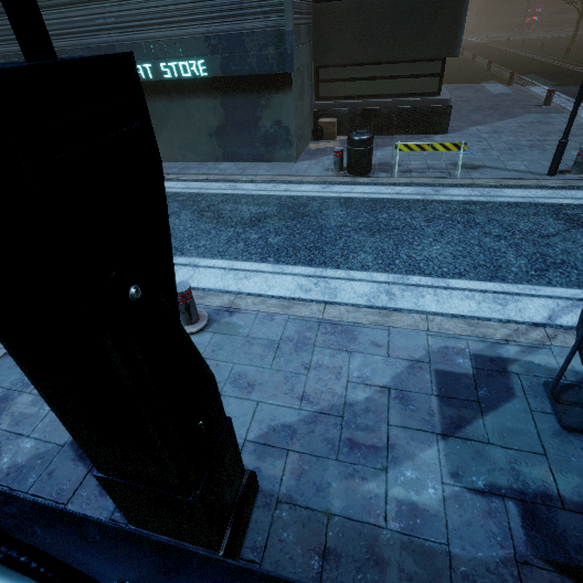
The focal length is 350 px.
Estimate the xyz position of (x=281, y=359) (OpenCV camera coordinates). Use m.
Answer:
(-0.13, 0.75, 4.03)

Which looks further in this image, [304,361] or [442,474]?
[304,361]

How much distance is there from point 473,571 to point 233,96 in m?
9.55

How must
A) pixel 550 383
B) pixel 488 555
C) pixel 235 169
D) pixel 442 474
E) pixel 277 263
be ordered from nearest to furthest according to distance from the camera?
pixel 488 555 < pixel 442 474 < pixel 550 383 < pixel 277 263 < pixel 235 169

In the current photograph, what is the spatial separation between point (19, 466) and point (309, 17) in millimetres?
11247

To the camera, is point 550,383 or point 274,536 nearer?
point 274,536

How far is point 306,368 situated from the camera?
12.8 feet

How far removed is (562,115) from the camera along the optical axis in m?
11.4

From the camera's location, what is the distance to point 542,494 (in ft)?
9.37

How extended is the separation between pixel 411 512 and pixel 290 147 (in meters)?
8.43

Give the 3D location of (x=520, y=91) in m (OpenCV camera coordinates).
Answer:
(9.81, -8.64, 15.03)

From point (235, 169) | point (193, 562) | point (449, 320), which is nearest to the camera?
point (193, 562)

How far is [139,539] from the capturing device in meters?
0.57

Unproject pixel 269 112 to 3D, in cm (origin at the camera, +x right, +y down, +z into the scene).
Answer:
(-56, -457, 869)

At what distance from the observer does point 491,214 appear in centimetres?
644

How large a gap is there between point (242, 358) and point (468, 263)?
3.60 meters

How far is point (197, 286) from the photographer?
17.3ft

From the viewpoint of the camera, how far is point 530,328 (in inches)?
164

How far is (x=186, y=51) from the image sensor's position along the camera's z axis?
26.3ft

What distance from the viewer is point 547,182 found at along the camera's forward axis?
735 cm

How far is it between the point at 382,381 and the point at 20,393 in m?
3.90

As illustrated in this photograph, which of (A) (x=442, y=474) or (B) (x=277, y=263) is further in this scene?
(B) (x=277, y=263)

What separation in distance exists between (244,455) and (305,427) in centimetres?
60
